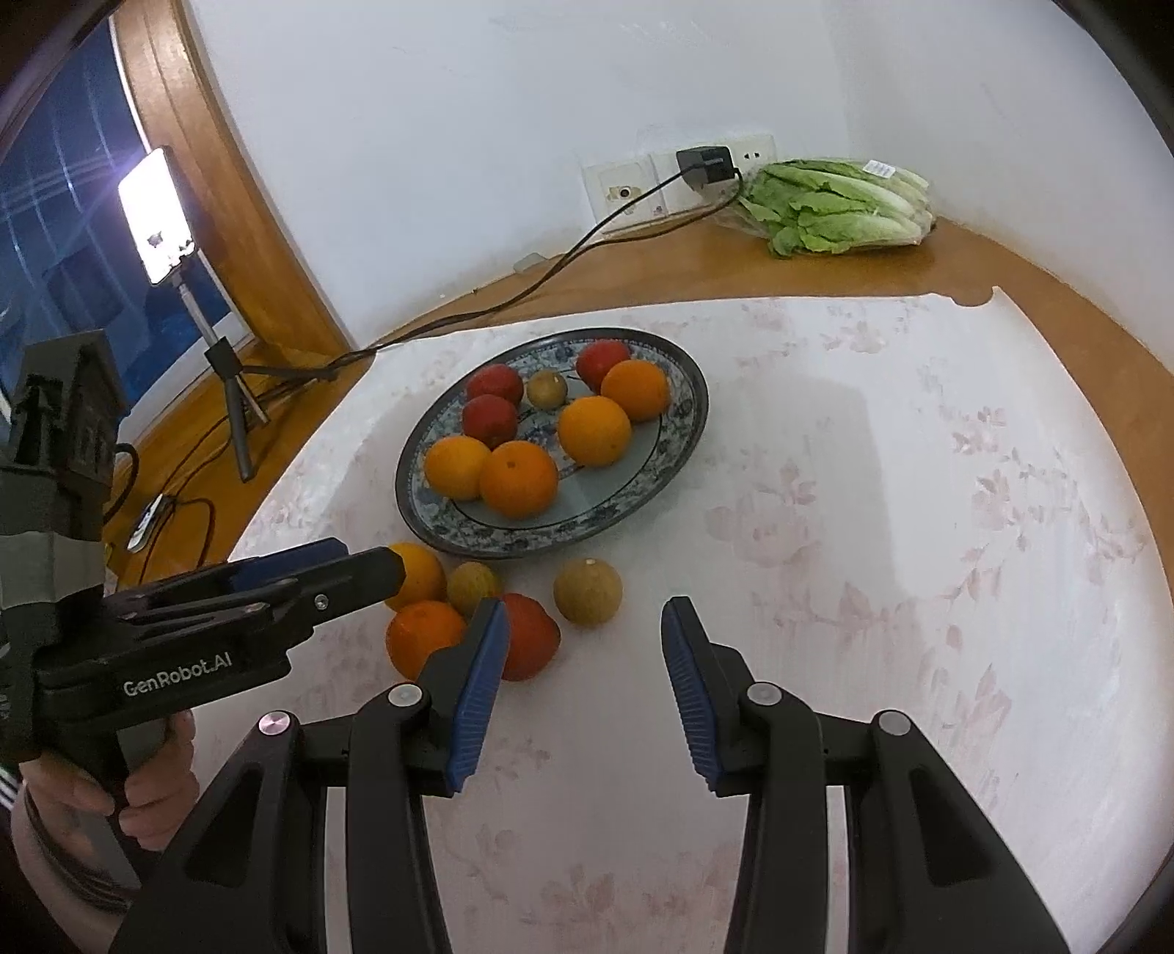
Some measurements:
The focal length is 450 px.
camera proximity the blue patterned plate vs the yellow fruit @ <588, 588>: yellow fruit
the yellow fruit @ <588, 588> est. width (centimeters): 2.5
the orange @ <593, 428> width across (centimeters): 3.4
the white floral cloth z distance from camera (centimeters): 15.8
